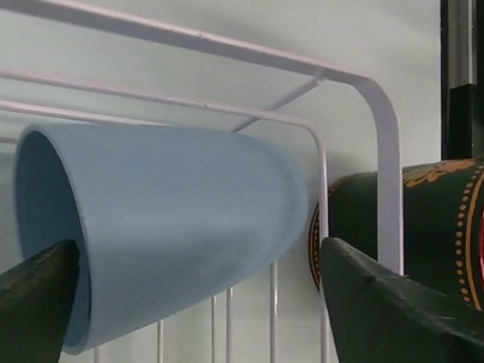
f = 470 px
Prompt: Pushing the mug at (467, 239) rightward: does that bring it nearer the image centre?
Response: No

Prompt: Were the wrist camera rolled upside down about its lens axis, would the light-blue cup at (173, 213) show up to the right or left of the mug at (467, 239)?
Response: Right

